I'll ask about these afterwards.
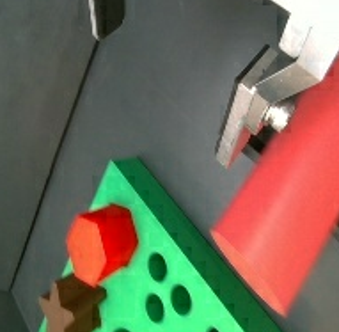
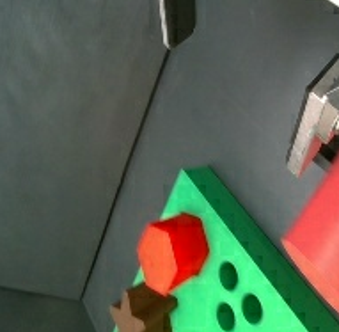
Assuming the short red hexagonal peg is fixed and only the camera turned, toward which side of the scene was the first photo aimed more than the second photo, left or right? right
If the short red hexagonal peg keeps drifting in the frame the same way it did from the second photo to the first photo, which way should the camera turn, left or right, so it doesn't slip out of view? left
